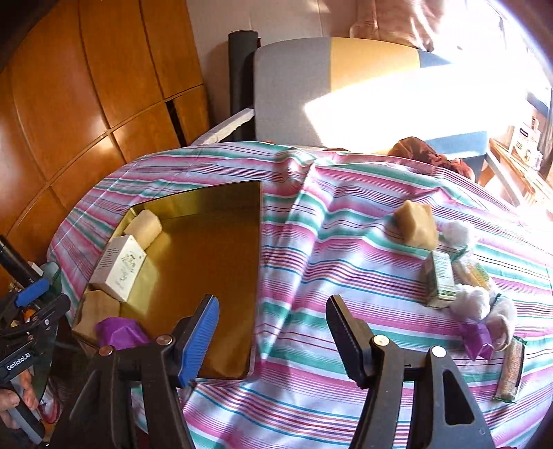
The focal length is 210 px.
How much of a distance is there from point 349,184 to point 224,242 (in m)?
0.252

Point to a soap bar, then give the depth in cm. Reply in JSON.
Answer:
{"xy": [415, 223], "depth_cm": 25.1}

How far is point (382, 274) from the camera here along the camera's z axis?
24.7cm

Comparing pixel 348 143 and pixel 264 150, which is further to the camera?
pixel 348 143

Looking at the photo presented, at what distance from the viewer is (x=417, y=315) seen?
20.4cm

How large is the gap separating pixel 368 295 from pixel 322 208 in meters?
0.163

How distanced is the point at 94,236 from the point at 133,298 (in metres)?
0.291

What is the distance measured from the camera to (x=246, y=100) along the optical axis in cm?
94.3

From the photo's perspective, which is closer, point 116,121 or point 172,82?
point 116,121

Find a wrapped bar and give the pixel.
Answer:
[512, 370]

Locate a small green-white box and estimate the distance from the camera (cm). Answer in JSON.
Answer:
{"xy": [441, 280], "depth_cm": 19.6}

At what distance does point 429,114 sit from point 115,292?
3.616 ft

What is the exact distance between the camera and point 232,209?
0.365 m

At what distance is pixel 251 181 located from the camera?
32.4cm

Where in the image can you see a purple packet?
(479, 338)

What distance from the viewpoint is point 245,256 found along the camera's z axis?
11.69 inches

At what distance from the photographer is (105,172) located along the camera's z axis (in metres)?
0.728

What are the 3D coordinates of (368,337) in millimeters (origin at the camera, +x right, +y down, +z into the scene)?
(40, 40, 76)

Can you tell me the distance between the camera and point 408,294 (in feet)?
0.736

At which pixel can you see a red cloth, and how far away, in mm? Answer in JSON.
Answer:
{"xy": [429, 152], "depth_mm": 469}

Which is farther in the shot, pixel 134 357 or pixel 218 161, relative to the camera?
pixel 218 161

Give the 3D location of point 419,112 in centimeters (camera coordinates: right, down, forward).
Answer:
(60.1, -52.5, 58.9)
